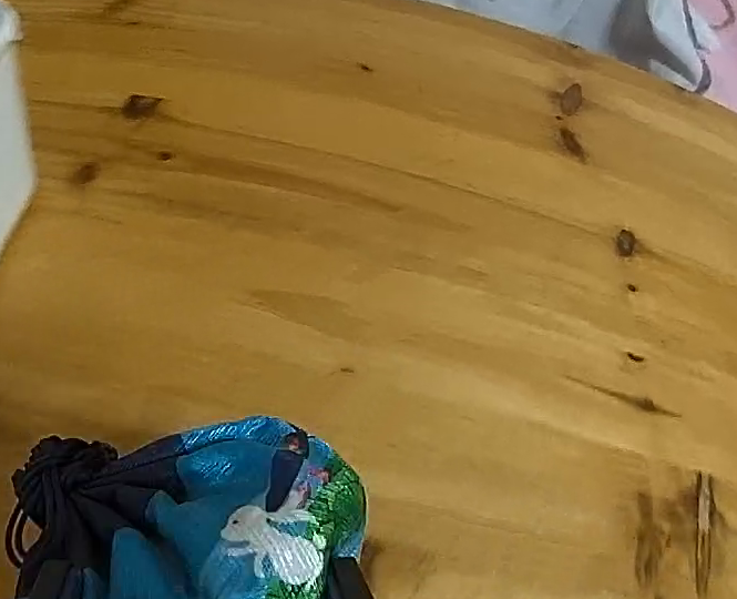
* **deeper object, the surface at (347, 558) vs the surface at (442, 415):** the surface at (442, 415)
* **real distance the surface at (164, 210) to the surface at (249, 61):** 107 millimeters
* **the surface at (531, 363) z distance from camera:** 257 millimeters
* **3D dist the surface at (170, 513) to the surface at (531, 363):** 176 millimeters
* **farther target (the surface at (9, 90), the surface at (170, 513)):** the surface at (9, 90)
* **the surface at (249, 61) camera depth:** 330 millimeters
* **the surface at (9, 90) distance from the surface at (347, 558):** 196 millimeters
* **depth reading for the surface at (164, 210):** 270 millimeters
